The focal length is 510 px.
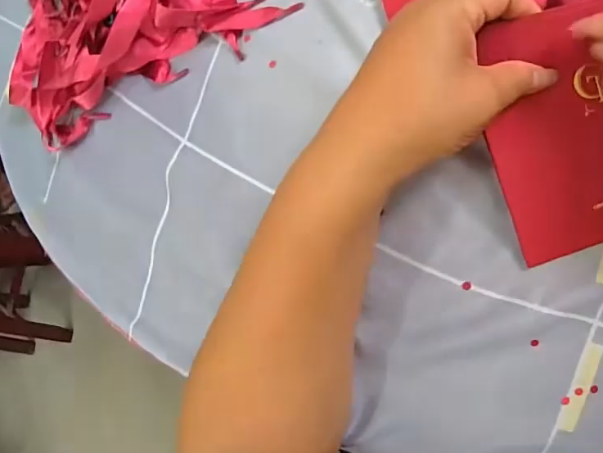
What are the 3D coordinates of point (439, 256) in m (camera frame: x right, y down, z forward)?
(0.081, 0.018, 0.290)

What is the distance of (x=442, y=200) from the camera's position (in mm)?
294

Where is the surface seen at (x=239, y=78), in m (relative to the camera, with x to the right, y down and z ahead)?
(-0.050, -0.106, 0.357)

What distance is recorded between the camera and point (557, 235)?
26.0 cm

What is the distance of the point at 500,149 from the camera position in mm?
258

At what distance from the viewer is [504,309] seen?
0.273 metres

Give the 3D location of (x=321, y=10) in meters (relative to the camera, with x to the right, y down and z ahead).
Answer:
(0.006, -0.153, 0.338)

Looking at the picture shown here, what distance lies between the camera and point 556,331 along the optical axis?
0.261 meters

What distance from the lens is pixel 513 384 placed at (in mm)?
267

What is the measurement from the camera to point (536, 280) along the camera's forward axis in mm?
268

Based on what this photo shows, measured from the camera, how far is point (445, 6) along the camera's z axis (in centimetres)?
20.2

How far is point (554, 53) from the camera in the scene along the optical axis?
9.23 inches
